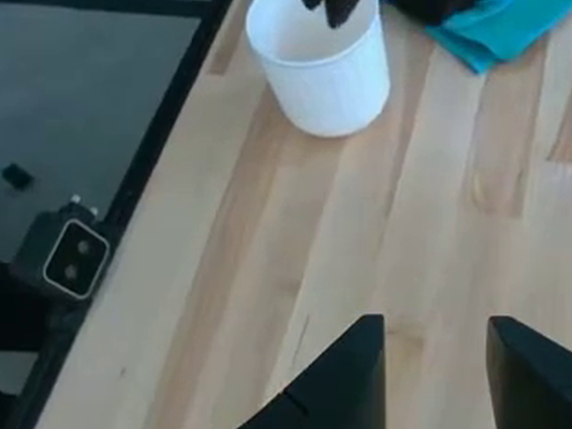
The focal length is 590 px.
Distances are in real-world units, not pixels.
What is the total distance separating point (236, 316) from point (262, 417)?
1.111 ft

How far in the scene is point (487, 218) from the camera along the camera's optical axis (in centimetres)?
38.5

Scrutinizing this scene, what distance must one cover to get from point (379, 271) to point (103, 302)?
0.193 meters

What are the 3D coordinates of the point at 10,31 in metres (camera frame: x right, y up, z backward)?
(-0.877, 0.591, -2.141)

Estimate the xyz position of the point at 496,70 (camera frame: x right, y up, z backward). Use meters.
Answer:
(0.161, 0.112, -0.440)

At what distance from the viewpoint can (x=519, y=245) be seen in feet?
1.209

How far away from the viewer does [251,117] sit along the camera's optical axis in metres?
0.483

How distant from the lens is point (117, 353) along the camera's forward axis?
16.34 inches

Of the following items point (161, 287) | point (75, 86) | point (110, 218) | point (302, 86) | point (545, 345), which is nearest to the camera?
point (545, 345)

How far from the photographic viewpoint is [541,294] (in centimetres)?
34.9

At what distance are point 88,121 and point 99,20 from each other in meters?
0.404

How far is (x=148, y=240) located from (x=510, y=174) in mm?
263

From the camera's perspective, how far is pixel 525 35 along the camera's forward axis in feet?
1.434

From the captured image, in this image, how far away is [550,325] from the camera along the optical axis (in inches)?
13.32

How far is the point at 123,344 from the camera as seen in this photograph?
417 millimetres

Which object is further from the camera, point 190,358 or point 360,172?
point 360,172

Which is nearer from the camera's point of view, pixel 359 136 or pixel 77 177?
pixel 359 136

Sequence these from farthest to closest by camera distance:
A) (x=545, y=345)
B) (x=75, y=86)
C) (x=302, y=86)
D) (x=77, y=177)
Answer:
(x=75, y=86) → (x=77, y=177) → (x=302, y=86) → (x=545, y=345)

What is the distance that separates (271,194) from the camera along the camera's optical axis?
443 millimetres

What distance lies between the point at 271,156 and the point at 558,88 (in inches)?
8.70

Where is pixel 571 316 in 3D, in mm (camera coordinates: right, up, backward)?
(174, -62, -337)

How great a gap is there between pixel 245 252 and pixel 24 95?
5.780 ft

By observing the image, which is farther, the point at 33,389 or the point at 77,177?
the point at 77,177
